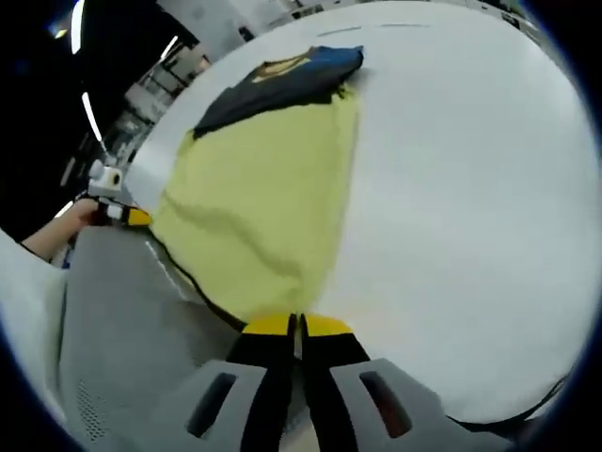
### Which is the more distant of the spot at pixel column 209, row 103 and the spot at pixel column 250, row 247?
spot at pixel column 209, row 103

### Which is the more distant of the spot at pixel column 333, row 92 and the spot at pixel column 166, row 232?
spot at pixel column 166, row 232

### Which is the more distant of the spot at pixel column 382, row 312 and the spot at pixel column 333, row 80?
spot at pixel column 333, row 80

